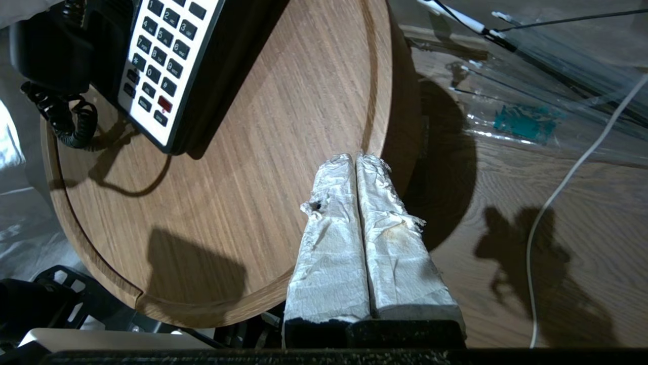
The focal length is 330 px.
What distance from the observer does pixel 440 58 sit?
73.2 cm

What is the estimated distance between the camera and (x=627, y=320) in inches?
24.28

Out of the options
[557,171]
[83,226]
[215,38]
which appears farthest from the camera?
[557,171]

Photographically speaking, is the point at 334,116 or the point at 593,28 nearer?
the point at 334,116

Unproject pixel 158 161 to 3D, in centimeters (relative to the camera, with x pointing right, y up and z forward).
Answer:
(-15.9, 2.4, 31.3)

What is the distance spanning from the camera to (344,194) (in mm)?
97

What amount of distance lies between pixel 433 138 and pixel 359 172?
70.2 cm

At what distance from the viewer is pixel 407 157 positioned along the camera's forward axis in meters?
0.257

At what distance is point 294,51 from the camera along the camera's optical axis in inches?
9.72

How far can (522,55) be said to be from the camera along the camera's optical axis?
536mm

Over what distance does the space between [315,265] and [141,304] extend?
307 mm

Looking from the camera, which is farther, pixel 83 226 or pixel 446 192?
pixel 446 192

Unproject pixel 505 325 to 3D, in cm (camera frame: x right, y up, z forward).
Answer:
(41.4, -31.5, 72.9)

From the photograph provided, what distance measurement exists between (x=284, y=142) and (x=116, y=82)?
0.533 feet

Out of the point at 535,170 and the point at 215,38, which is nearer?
the point at 215,38

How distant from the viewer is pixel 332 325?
68mm

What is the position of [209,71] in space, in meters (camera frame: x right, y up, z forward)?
(-0.085, 0.086, 0.243)

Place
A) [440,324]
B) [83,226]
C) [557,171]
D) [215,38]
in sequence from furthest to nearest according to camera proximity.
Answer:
[557,171], [83,226], [215,38], [440,324]

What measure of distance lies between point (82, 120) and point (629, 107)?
0.754 m

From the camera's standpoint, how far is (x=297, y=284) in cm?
7.6

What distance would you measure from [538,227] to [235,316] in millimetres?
677

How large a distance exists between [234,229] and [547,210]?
2.219ft

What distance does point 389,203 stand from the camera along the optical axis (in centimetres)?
9.5
